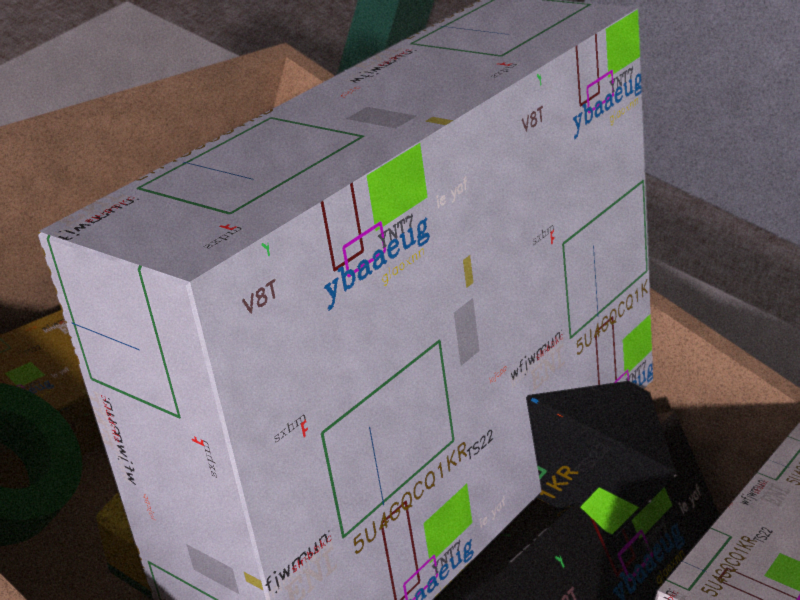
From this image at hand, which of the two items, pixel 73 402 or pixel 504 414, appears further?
pixel 73 402

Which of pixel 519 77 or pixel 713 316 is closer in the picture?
pixel 519 77

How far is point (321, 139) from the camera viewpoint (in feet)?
1.135

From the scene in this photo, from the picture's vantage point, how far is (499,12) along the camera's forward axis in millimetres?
423

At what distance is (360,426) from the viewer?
0.344 m

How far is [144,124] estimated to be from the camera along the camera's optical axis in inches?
20.71

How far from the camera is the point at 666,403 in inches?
20.40

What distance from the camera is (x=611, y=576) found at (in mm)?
440

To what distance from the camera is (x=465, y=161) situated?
0.353 m

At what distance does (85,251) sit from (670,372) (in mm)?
283

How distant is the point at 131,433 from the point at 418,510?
0.092 m

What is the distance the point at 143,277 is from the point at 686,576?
16.9cm

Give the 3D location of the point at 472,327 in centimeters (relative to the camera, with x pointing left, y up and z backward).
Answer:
(-2.2, -0.8, -37.6)

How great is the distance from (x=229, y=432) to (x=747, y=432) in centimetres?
26.7

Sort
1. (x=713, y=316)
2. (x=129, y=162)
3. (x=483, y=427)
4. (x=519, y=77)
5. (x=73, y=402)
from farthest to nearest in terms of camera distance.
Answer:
(x=713, y=316), (x=129, y=162), (x=73, y=402), (x=483, y=427), (x=519, y=77)

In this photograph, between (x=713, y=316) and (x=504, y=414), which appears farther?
(x=713, y=316)

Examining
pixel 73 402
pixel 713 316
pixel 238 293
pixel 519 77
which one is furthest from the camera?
pixel 713 316

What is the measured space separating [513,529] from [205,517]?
0.141 metres

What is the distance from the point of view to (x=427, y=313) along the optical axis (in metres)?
0.356

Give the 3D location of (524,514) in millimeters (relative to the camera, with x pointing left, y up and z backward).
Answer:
(-45, -77, -447)

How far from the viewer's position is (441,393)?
0.371 m

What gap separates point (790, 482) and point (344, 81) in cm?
19.5

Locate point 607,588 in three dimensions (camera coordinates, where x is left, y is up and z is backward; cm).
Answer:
(-7.3, -10.1, -43.6)
